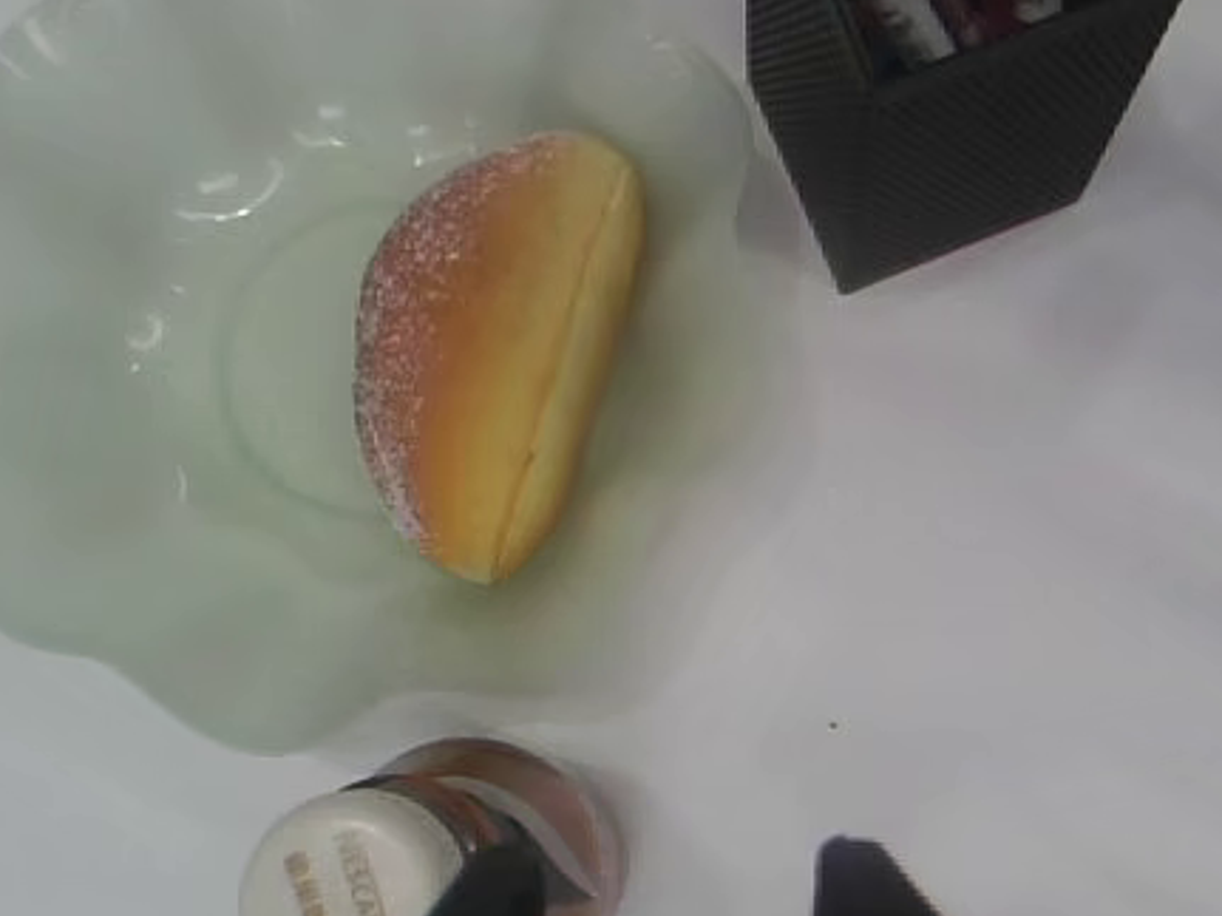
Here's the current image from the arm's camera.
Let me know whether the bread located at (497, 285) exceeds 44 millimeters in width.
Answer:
yes
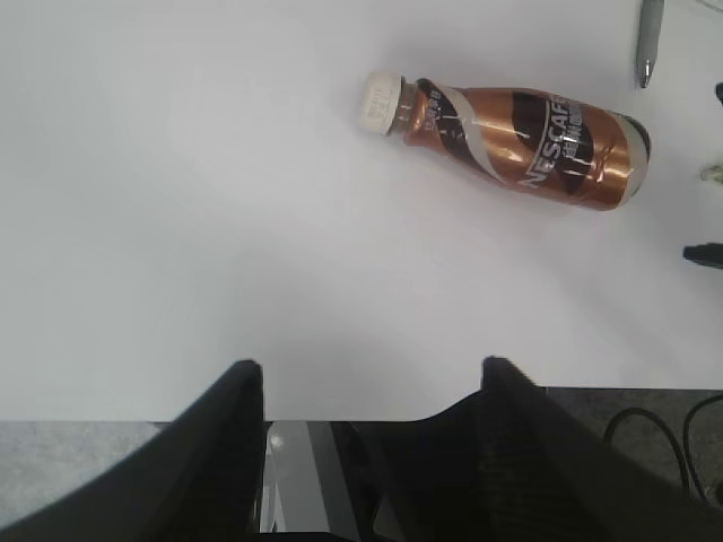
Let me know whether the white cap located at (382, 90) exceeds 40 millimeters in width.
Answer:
no
